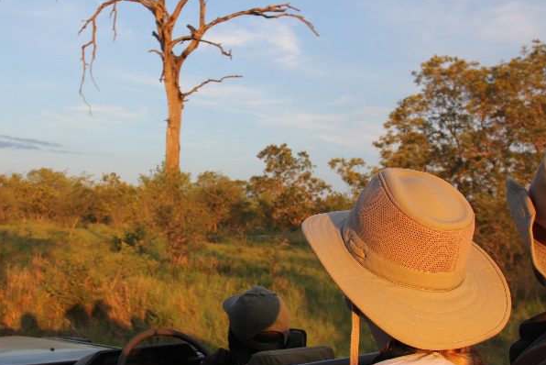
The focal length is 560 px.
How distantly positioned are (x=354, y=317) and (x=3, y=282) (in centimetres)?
835

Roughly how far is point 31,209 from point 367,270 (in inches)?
927

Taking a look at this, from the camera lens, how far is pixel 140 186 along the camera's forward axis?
40.8 ft

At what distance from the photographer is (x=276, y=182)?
2017 centimetres

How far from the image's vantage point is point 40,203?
2295 cm

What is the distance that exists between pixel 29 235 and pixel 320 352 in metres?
14.7

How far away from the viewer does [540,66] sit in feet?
40.2

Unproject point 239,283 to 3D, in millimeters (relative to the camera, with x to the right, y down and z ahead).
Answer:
(-594, 1753, 9593)

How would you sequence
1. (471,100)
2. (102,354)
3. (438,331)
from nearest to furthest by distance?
(438,331) < (102,354) < (471,100)

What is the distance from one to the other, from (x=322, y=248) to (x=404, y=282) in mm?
239

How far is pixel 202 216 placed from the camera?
12152 mm

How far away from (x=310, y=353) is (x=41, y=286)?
22.3 ft

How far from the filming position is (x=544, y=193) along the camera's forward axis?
1921mm

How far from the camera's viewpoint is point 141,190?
12291 millimetres

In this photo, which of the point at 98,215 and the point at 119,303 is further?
the point at 98,215

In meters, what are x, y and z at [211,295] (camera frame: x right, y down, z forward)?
(-0.98, 1.78, 8.64)

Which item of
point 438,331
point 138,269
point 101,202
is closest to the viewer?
point 438,331

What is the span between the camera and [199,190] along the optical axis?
538 inches

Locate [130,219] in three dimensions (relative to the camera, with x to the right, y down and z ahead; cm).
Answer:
(-329, 86, 1249)

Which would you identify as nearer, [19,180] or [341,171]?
[341,171]

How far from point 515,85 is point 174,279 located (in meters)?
8.02

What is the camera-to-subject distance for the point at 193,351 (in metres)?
3.50

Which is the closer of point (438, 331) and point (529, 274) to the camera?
point (438, 331)
